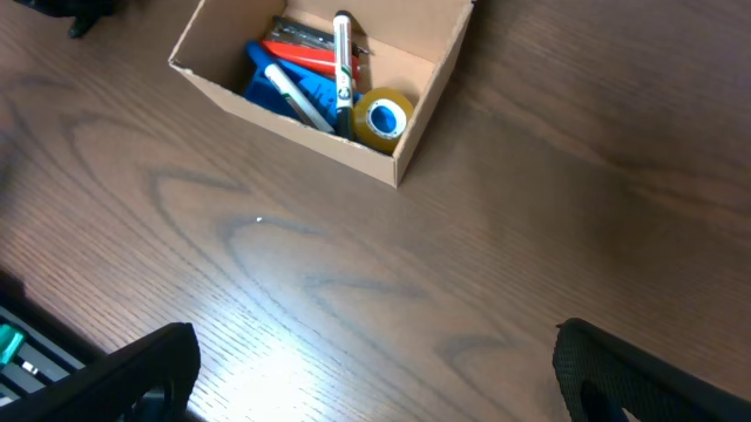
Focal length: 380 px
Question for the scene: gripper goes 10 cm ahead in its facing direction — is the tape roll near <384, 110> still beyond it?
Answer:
yep
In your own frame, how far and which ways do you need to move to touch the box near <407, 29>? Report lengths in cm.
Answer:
3.0 cm to the right, 7.7 cm up and 30.8 cm forward
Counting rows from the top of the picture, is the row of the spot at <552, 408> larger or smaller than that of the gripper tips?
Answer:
larger
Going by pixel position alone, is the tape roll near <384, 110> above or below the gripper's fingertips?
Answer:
above
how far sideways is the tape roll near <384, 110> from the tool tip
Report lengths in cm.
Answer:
0.9 cm to the right
